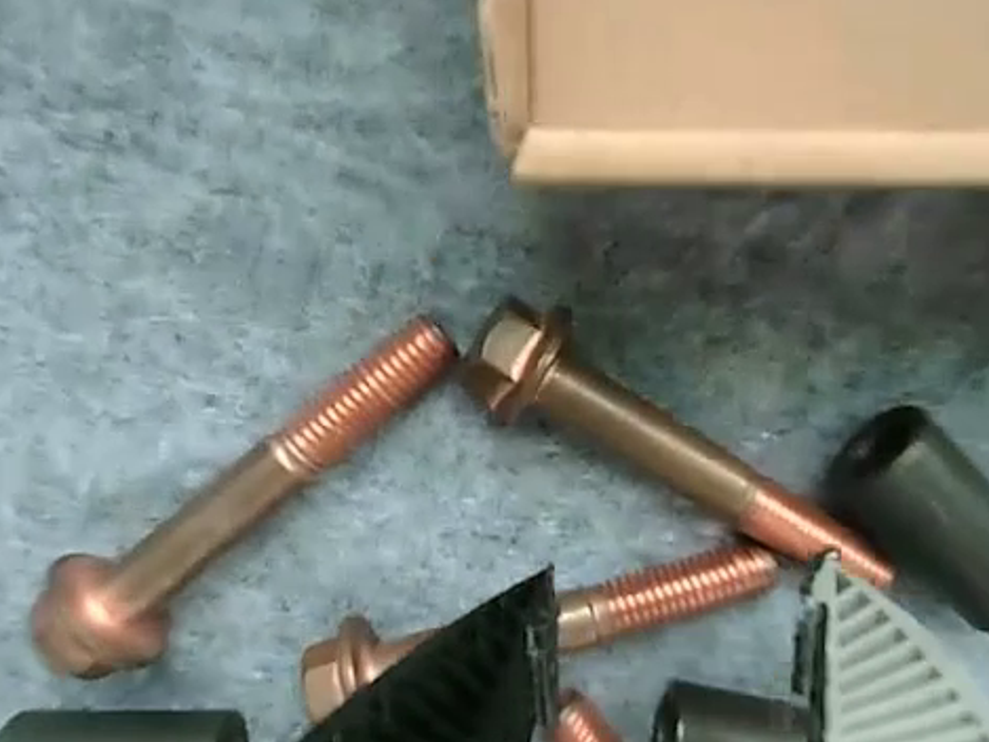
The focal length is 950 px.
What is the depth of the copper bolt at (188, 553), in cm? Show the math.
True size: about 6.5 cm
Opposite edges: (40, 654), (414, 402)
Size in the image = sqrt((414 - 40)^2 + (654 - 402)^2) = 451 px
Distance from the camera = focal length * true size / size in the image = 950 * 6.5 / 451 = 13.7 cm
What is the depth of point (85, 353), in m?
0.143
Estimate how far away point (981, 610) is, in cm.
14.4
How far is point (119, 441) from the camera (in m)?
0.146
